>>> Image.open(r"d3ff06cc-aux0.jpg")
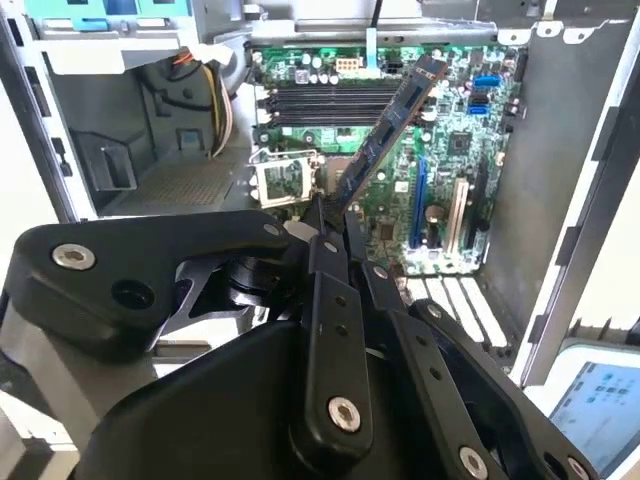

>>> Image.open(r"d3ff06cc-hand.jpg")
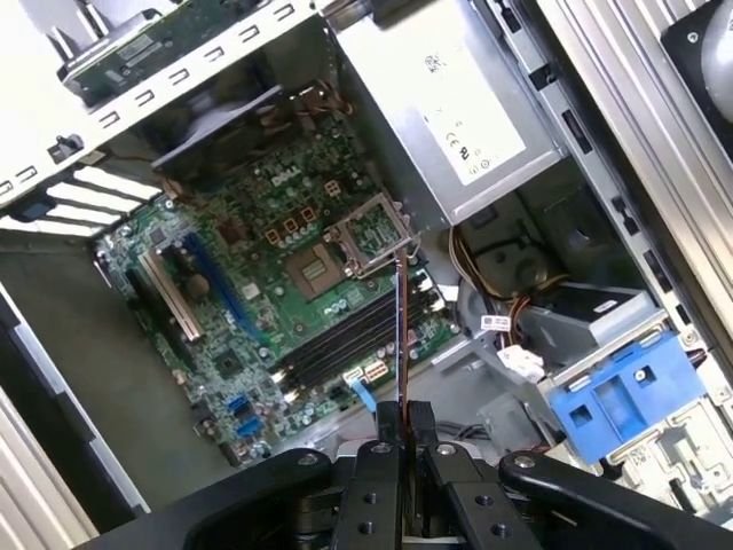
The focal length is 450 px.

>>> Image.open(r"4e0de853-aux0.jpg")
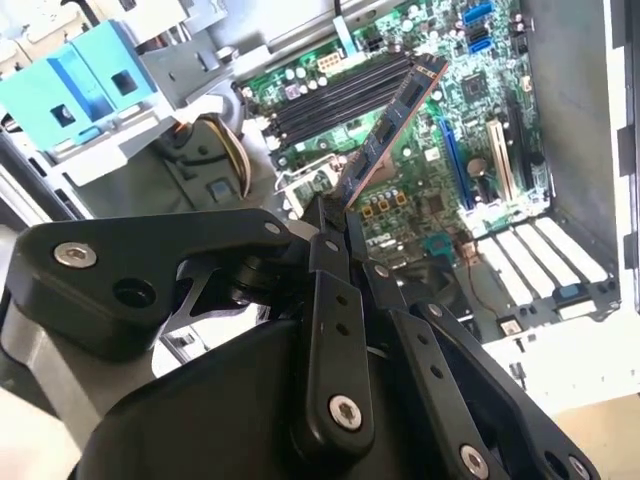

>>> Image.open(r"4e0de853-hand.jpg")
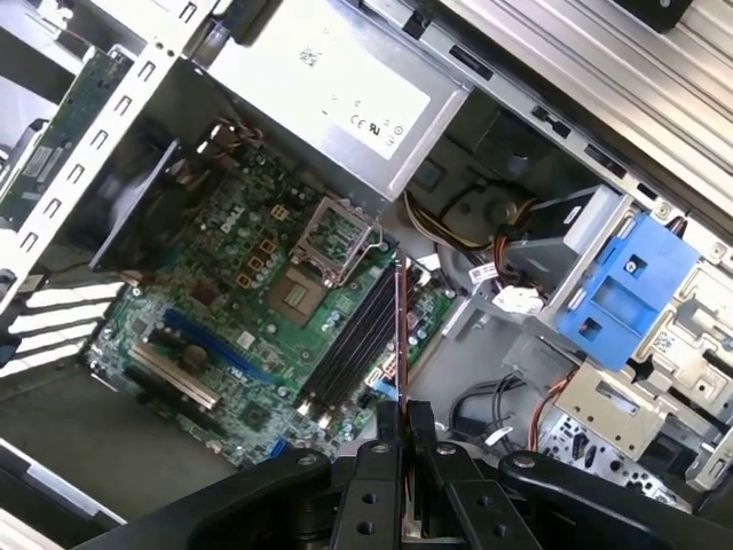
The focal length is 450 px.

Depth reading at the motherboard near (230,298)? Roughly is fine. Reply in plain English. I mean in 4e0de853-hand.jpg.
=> The range from the camera to the motherboard near (230,298) is 400 mm.
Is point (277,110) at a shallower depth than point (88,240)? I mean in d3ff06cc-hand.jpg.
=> Yes
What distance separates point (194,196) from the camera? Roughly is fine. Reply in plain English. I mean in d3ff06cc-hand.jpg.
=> Point (194,196) lies at roughly 396 mm from the camera.
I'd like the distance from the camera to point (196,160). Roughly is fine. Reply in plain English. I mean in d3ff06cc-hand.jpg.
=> Point (196,160) is at a depth of 286 mm.
